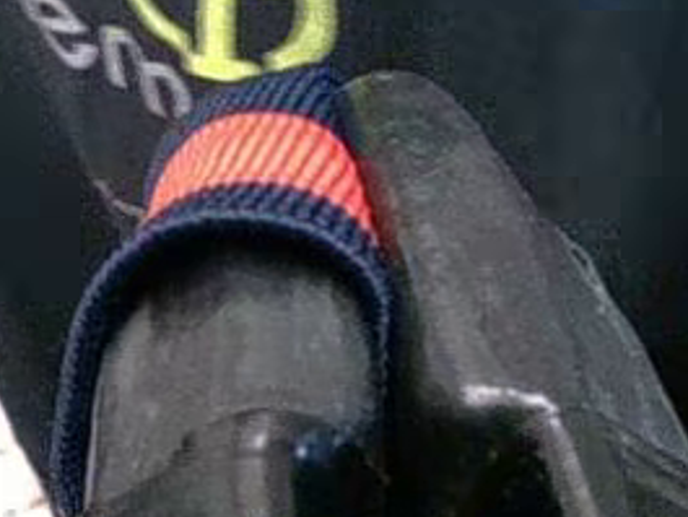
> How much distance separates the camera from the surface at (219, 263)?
around 6.3 cm
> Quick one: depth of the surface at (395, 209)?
around 6.9 cm
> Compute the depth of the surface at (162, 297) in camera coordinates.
around 6.3 cm
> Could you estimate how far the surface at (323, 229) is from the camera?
around 6.4 cm
